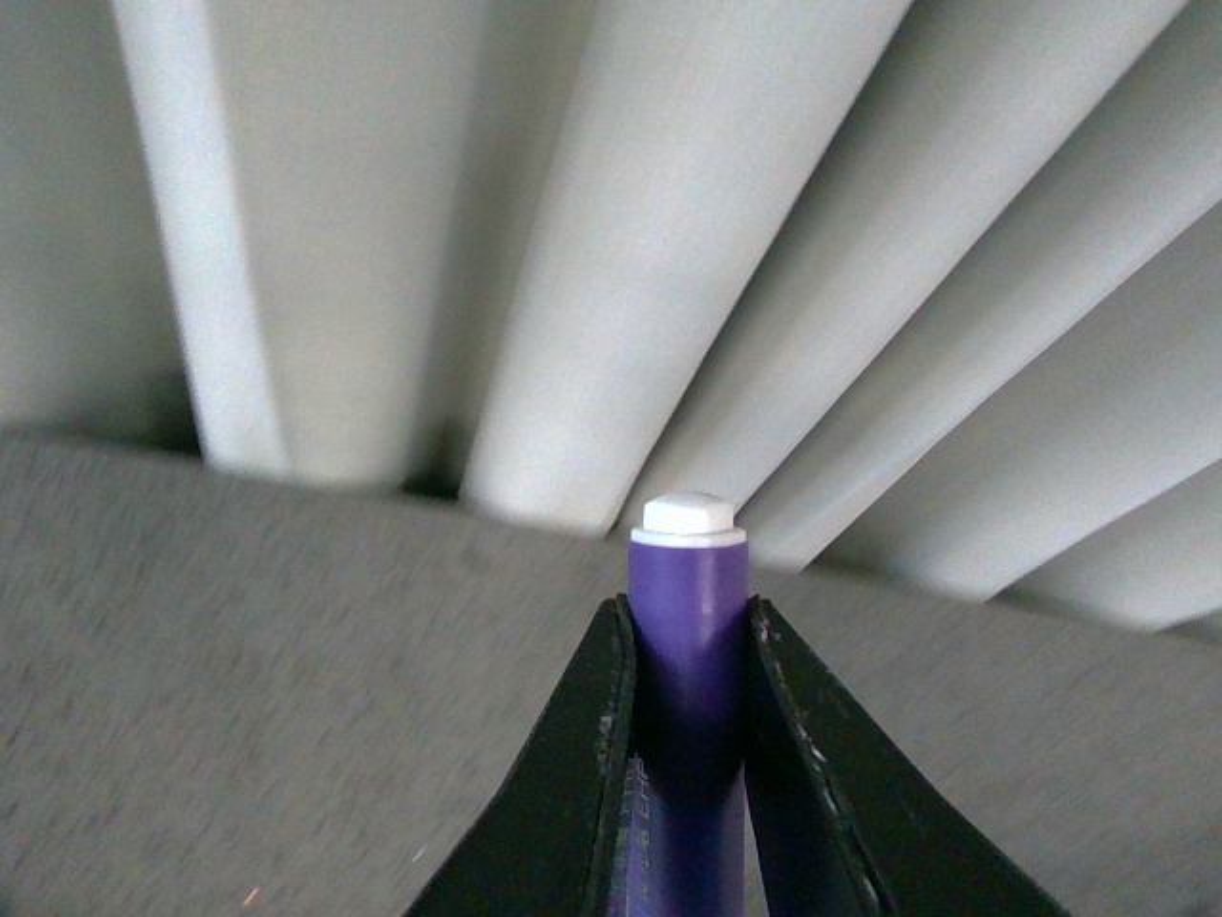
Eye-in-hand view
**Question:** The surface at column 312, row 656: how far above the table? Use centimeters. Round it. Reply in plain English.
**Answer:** It's 0 cm up.

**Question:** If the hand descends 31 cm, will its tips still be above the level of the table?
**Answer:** no

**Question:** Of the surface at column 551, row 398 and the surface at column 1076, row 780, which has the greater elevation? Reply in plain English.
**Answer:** The surface at column 551, row 398 is higher.

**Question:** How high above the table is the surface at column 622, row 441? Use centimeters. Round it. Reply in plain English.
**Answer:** Its height is 8 cm.

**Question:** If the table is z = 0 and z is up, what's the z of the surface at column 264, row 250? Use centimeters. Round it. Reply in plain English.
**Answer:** It's 14 cm up.

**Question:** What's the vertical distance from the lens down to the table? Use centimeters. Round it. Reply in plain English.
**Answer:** The camera is at 32 cm.

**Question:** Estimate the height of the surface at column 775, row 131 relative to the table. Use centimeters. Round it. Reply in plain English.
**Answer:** Its height is 23 cm.

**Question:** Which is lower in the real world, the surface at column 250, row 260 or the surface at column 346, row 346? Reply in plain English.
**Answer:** The surface at column 346, row 346 is lower.

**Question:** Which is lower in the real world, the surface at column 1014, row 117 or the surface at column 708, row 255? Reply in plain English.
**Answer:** The surface at column 708, row 255 is lower.

